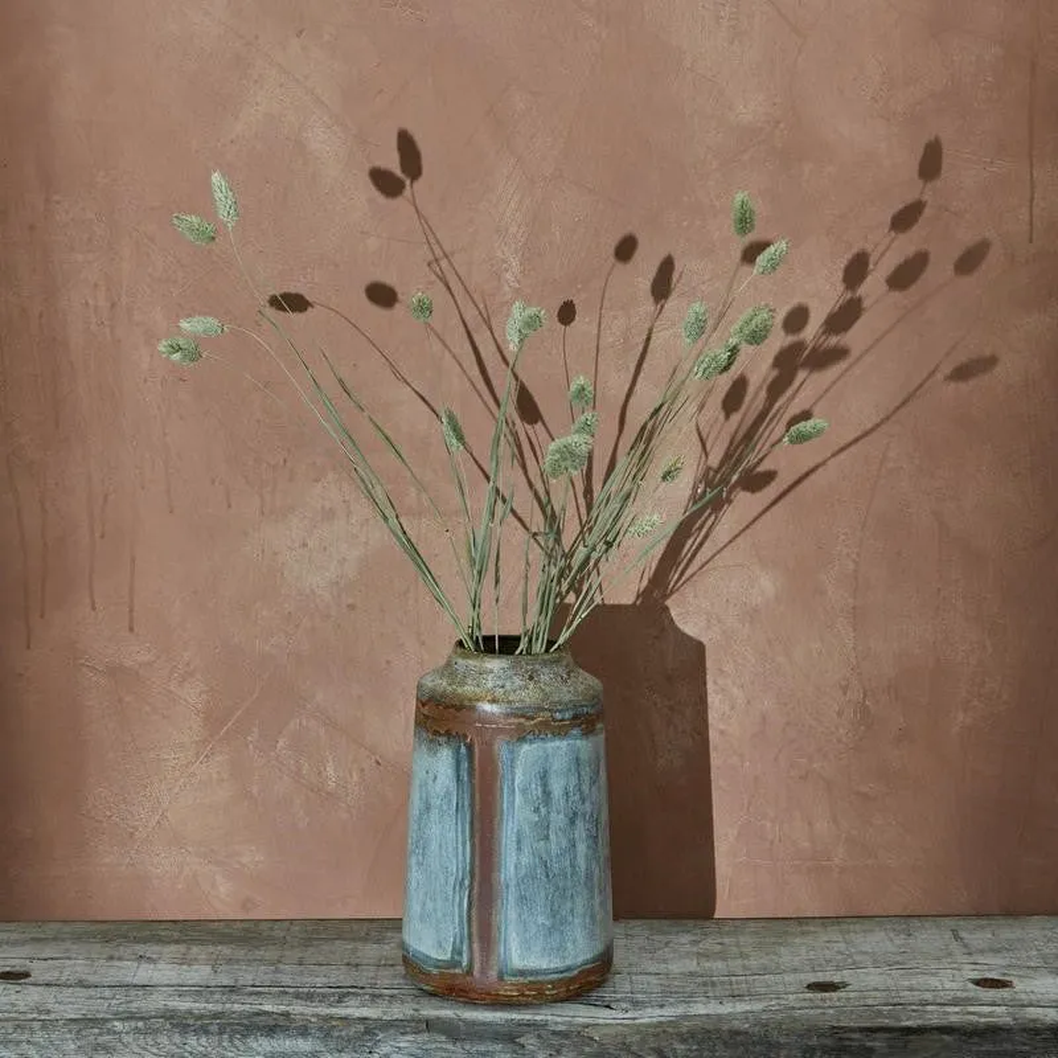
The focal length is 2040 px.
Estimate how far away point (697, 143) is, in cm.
143.5
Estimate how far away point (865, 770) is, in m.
1.463
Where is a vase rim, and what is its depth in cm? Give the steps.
Location: (508, 652)
Edge pixels: (452, 650), (568, 652)
Apparent size = √((568 - 452)² + (652 - 650)²) = 116 px
Physical size ≈ 7.4 cm
Distance from the camera = focal length × physical size / apparent size = 2040 × 7.4 / 116 = 130.1 cm
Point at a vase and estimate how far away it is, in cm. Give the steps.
Location: (508, 829)
Edge pixels: (508, 636), (508, 1001)
Apparent size = 1001 - 636 = 365 px
Physical size ≈ 22.9 cm
Distance from the camera = focal length × physical size / apparent size = 2040 × 22.9 / 365 = 128.0 cm
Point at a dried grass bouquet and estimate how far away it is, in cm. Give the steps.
Location: (519, 463)
Edge pixels: (180, 320), (714, 500)
Apparent size = √((714 - 180)² + (500 - 320)²) = 564 px
Physical size ≈ 39.6 cm
Distance from the camera = focal length × physical size / apparent size = 2040 × 39.6 / 564 = 143.2 cm
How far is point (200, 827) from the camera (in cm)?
145.7
